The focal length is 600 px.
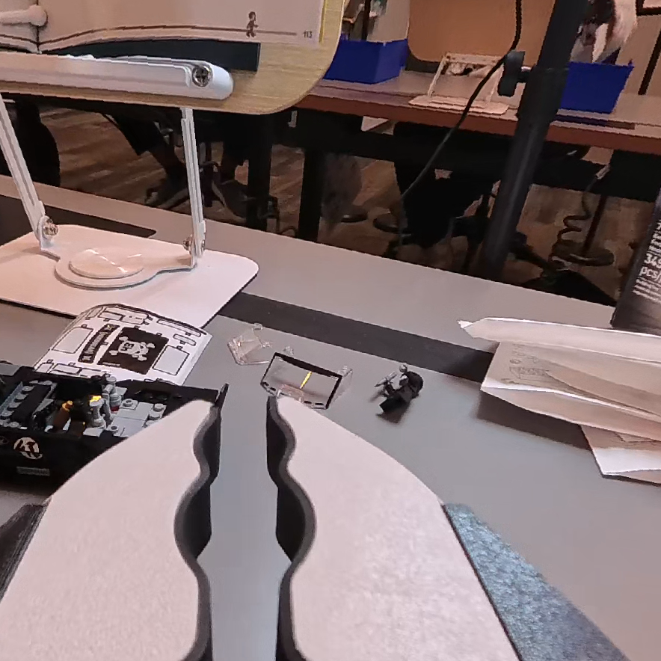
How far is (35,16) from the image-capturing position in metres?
0.38

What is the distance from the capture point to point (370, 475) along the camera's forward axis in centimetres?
10.2

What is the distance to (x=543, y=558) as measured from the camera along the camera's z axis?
27.8 centimetres

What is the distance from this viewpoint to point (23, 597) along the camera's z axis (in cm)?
6.8

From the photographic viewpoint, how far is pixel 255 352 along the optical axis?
1.377 feet

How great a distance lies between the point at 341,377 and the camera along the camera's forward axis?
0.38m

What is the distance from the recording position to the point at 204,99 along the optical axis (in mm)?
409

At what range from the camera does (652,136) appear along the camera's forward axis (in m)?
1.50

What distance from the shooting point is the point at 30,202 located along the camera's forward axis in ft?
1.63
